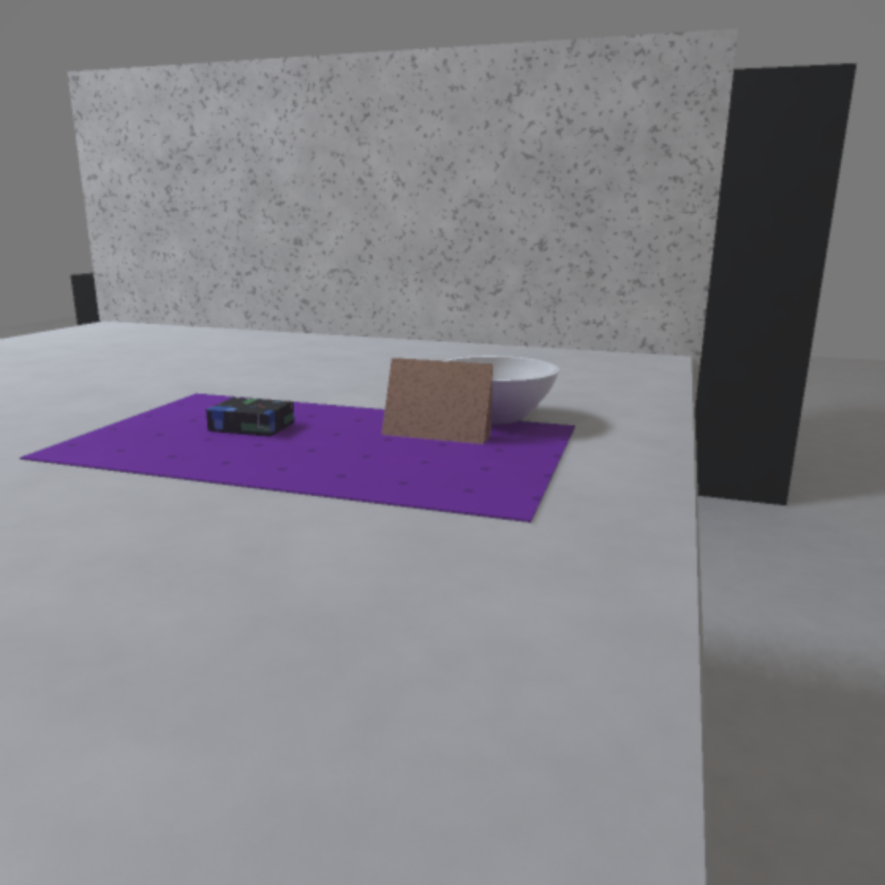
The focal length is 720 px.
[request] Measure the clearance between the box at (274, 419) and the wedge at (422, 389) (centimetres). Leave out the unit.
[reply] 8.6
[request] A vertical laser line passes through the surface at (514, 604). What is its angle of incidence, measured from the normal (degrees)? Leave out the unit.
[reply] 0
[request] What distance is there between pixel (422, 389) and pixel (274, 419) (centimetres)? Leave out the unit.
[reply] 12.7
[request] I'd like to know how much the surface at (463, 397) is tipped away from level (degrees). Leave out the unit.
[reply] 66
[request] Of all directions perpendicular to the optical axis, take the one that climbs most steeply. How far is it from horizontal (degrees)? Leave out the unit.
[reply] 73
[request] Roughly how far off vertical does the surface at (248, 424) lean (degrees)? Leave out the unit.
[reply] 0
